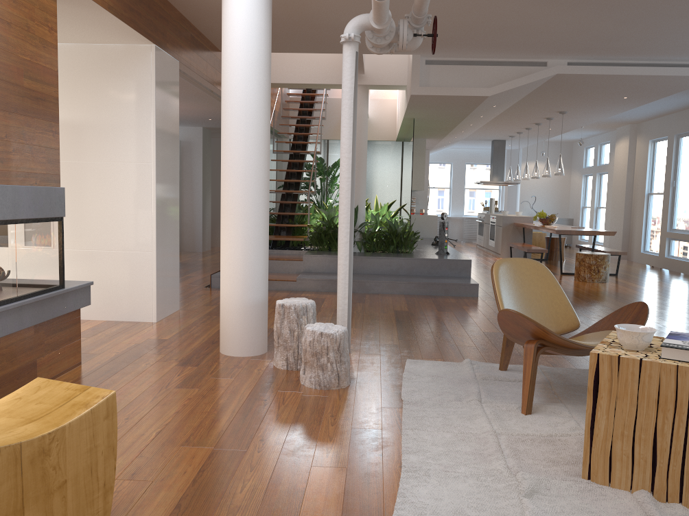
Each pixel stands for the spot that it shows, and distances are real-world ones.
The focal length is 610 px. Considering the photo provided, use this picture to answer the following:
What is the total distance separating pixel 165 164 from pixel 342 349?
2.67 meters

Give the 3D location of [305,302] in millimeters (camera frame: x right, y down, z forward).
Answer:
(-245, 282, 3849)

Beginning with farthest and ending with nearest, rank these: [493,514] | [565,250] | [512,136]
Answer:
1. [565,250]
2. [512,136]
3. [493,514]

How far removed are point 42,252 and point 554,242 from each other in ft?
33.2

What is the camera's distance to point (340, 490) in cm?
225

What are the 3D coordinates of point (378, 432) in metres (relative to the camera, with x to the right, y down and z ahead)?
(0.16, 0.81, 2.82)

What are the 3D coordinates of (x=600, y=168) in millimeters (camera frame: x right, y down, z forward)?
(5860, -2061, 13936)

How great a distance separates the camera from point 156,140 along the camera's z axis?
16.4 feet

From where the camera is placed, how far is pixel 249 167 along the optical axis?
3.97 metres

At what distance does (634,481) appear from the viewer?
2251 millimetres

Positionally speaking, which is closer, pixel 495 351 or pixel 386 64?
pixel 495 351

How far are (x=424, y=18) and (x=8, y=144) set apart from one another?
113 inches

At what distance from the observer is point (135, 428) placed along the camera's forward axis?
9.15ft

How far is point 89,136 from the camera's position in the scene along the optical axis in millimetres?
5002

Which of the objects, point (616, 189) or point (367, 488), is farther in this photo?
point (616, 189)

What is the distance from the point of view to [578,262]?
28.3ft

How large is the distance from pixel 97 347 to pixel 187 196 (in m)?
7.58

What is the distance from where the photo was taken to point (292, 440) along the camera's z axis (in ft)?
8.86

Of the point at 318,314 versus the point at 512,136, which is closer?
the point at 318,314

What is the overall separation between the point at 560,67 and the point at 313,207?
4172 mm

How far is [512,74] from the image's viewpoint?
272 inches

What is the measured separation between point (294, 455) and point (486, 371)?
1.70 m

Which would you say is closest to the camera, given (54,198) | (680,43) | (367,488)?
(367,488)
